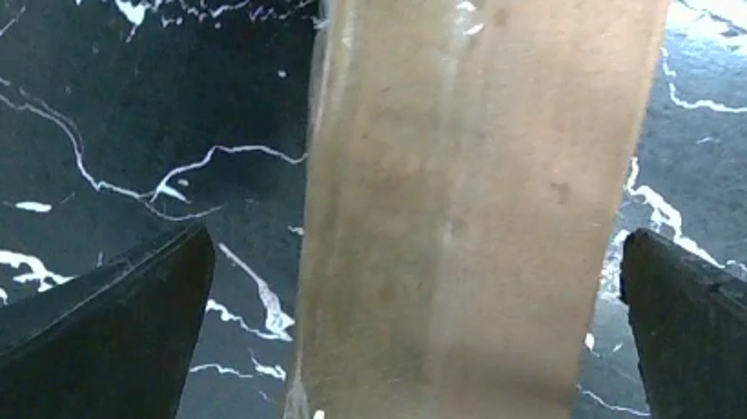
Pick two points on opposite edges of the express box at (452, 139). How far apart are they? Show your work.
Actual size ≈ 5.0 cm
Edge pixels: (310, 119), (627, 164)
Size in pixels = √((627 − 310)² + (164 − 119)²) = 320 px
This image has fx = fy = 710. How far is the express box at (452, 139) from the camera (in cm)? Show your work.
Depth = focal length × actual size / size in pixels = 710 × 5.0 / 320 = 11.1 cm
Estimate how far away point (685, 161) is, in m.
0.21
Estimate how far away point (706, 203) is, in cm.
20.9
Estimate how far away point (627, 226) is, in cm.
21.1
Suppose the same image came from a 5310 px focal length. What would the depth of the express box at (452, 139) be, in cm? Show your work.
Depth = focal length × actual size / size in pixels = 5310 × 5.0 / 320 = 83.0 cm
